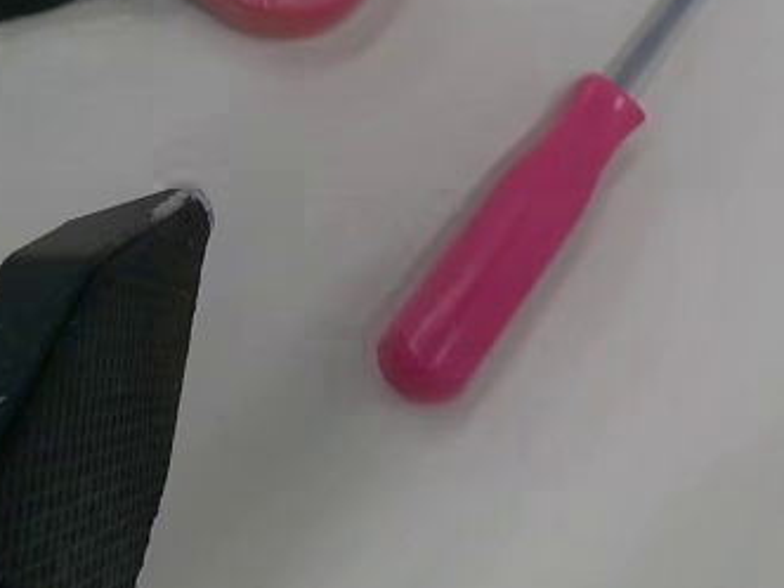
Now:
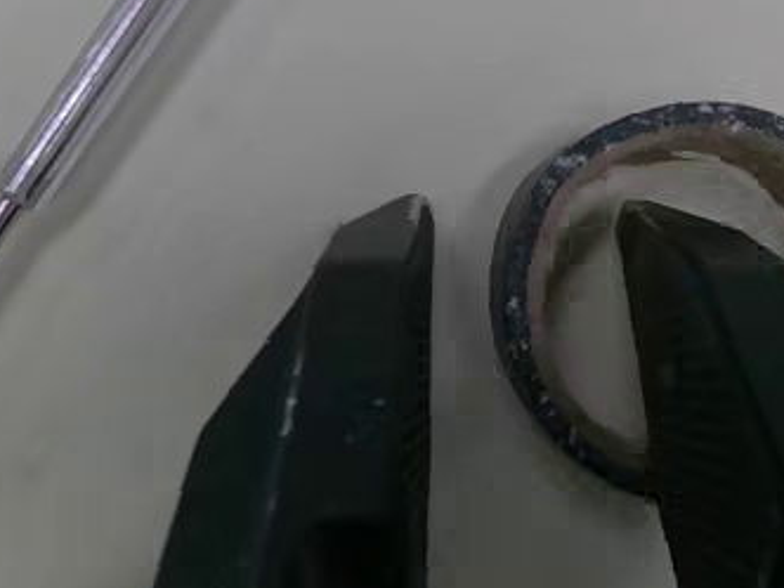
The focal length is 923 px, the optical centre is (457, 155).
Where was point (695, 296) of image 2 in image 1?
on the gripper
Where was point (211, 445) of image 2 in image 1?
on the gripper
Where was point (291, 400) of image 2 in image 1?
on the gripper
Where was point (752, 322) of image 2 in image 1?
on the gripper
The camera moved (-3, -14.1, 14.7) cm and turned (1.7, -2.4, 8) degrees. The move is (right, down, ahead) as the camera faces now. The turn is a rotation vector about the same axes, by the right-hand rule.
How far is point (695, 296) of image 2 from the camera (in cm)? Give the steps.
In image 1: it moves with the camera, so can't triangulate
Estimated depth ≈ 7.4 cm
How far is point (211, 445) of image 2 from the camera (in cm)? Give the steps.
In image 1: it moves with the camera, so can't triangulate
Estimated depth ≈ 6.5 cm
